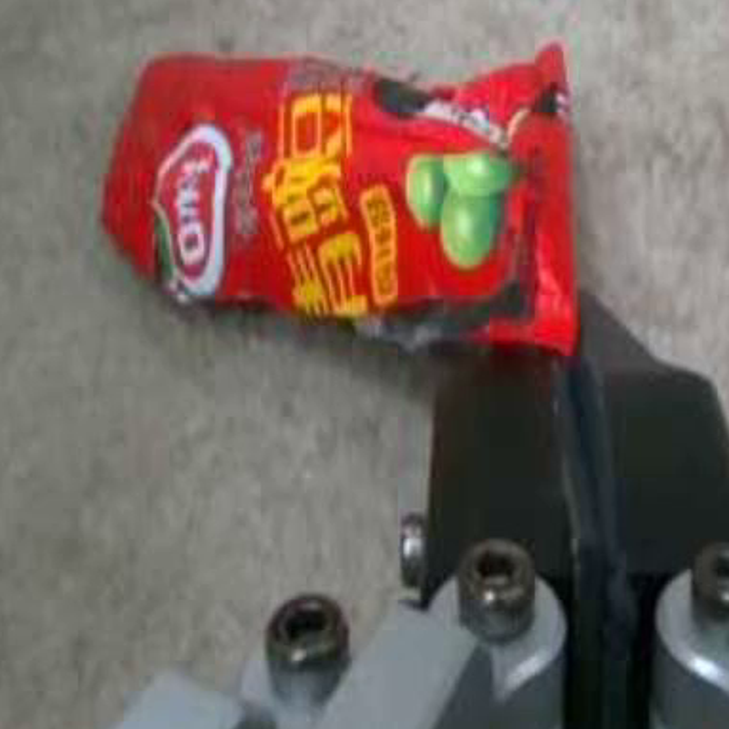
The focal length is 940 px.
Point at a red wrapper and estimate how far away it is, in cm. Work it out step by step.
Location: (315, 187)
Endpoints: (103, 210), (569, 198)
Size in the image = sqrt((569 - 103)**2 + (210 - 198)**2) = 466 px
Actual size ~ 7.1 cm
Depth = focal length * actual size / size in the image = 940 * 7.1 / 466 = 14.3 cm
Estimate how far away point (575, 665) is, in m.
0.100
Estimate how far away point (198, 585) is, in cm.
12.4
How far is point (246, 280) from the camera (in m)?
0.136
